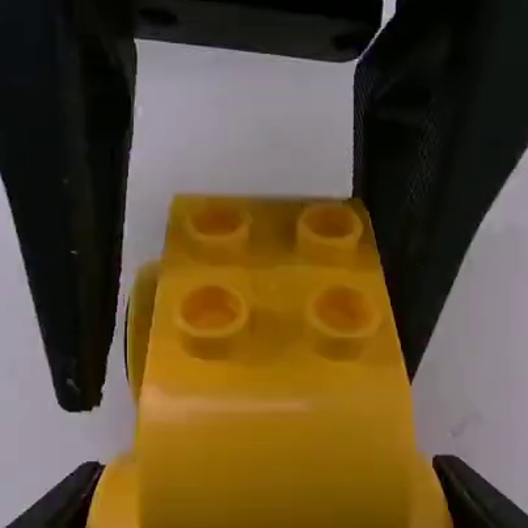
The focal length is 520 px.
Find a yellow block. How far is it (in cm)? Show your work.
Position in the image: (274, 444)
Opposite edges: (142, 386), (409, 386)
Size in the image = 409 - 142 = 267 px
Real size: about 3.4 cm
Depth = focal length * real size / size in the image = 520 * 3.4 / 267 = 6.6 cm
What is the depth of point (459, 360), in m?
0.13
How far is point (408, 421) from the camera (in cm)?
6.4
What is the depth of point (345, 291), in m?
0.07
